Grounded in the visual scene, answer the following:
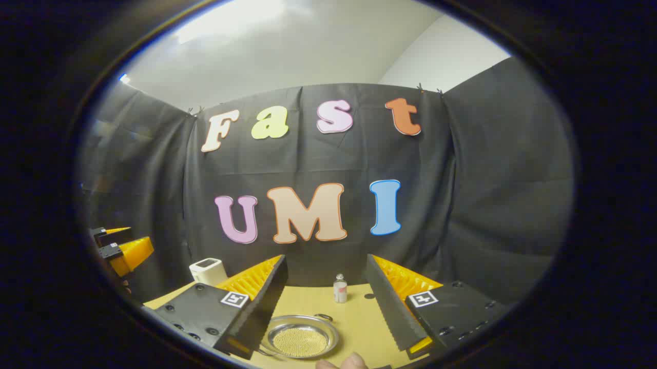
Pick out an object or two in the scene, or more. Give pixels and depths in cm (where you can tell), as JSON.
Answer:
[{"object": "pot", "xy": [300, 338]}, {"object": "small clear bottle", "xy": [340, 288]}, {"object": "white boxy gadget", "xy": [208, 270], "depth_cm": 58.2}]

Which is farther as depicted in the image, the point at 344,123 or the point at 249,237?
the point at 344,123

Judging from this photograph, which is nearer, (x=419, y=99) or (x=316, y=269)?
(x=316, y=269)

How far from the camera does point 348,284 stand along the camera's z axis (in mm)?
766

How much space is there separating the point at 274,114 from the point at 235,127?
267mm

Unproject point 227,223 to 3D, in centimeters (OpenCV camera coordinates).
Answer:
(-56.7, 22.3, 77.1)

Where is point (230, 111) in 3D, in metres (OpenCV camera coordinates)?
(-0.679, -0.603, 0.868)

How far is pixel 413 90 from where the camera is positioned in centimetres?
88.1

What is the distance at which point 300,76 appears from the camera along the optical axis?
161.5 cm

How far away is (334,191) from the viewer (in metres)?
0.796

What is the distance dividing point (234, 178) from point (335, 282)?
794 mm

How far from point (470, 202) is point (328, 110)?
986 millimetres

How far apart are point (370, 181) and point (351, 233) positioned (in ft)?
1.015

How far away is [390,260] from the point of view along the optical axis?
2.507 ft

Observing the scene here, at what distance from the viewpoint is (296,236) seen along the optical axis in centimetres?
78.4

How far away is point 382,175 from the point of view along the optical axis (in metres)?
0.805

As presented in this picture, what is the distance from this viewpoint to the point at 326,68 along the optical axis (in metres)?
1.618
